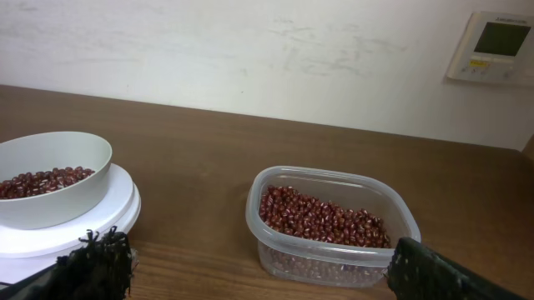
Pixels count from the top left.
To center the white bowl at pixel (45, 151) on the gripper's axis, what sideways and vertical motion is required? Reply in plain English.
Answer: You'd move 25.2 cm left and 5.7 cm down.
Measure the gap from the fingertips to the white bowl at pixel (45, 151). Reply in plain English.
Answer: The fingertips are 32.9 cm from the white bowl.
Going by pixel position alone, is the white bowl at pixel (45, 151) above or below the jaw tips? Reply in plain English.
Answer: In the photo, the white bowl at pixel (45, 151) is above the jaw tips.
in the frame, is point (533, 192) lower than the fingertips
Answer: No.
